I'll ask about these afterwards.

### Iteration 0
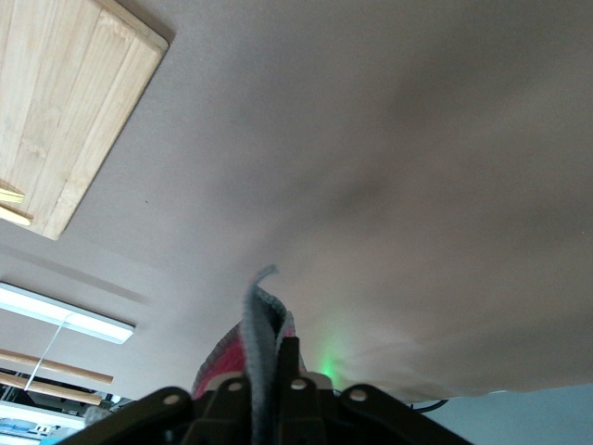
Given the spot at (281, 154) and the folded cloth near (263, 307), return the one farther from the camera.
the spot at (281, 154)
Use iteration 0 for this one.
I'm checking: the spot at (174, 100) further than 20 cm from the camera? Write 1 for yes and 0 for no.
1

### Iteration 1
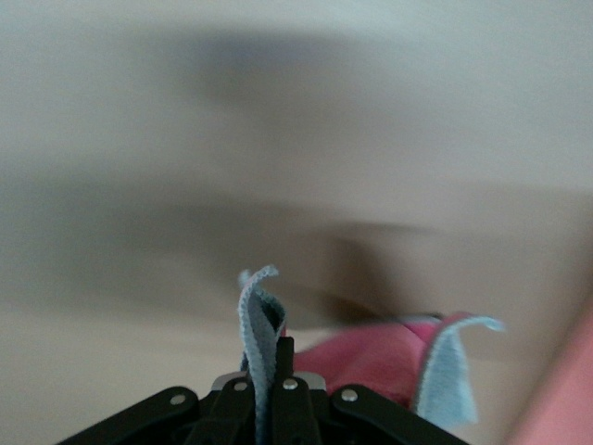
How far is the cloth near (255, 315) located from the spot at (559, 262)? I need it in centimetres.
23.0 cm
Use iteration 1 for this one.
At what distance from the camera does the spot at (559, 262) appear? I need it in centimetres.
25.1 cm
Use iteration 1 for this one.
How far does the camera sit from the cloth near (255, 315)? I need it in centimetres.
13.9 cm
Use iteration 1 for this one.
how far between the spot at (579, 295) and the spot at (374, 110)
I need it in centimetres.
20.9 cm
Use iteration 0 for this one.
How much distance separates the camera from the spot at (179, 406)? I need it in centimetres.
10.7 cm
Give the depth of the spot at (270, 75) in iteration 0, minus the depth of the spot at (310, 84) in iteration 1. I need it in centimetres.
5.4 cm
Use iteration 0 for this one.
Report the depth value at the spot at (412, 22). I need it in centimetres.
22.3 cm
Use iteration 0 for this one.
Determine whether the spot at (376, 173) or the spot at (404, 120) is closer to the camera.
the spot at (404, 120)
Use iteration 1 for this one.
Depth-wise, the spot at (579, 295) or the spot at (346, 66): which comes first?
the spot at (346, 66)
